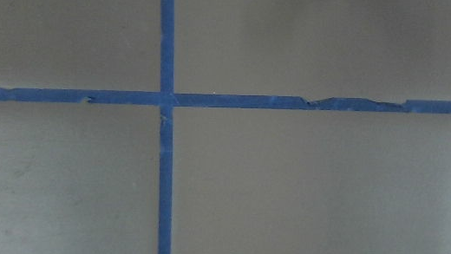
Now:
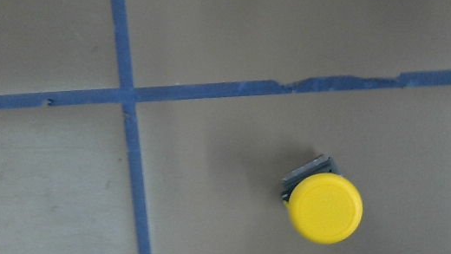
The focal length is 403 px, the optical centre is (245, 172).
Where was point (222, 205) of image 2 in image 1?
[244, 208]
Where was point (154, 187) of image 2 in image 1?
[182, 187]
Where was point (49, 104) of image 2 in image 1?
[88, 101]
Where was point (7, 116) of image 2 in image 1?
[42, 109]
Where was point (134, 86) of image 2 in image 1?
[174, 91]
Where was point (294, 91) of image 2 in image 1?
[317, 109]
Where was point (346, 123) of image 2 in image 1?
[359, 140]
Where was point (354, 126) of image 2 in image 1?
[366, 143]
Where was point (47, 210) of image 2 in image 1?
[71, 203]
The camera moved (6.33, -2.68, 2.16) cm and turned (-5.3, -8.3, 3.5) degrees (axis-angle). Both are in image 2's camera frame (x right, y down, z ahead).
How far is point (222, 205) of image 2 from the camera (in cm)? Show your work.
In image 1: (244, 208)
Lens distortion: small
With the camera's turn undone = (244, 208) rotated by (5.3, 8.3, -3.5) degrees = (304, 169)
Disparity in x = 304 − 222 = 82 px
Pixels from centre = 304 − 245 = 59 px
Depth = (focal length × move right − pixels from centre × move ahead) / disparity = (403 × 6.33 − 59 × 2.16) / 82 = (2550.99 − 127.44) / 82 = 2423.55 / 82 = 29.6 cm
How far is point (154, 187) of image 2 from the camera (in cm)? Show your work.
In image 1: (182, 187)
Lens distortion: small
With the camera's turn undone = (182, 187) rotated by (5.3, 8.3, -3.5) degrees = (241, 152)
Disparity in x = 241 − 154 = 87 px
Pixels from centre = 241 − 245 = -4 px
Depth = (focal length × move right − pixels from centre × move ahead) / disparity = (403 × 6.33 − (-4) × 2.16) / 87 = (2550.99 − (-8.64)) / 87 = 2559.63 / 87 = 29.4 cm
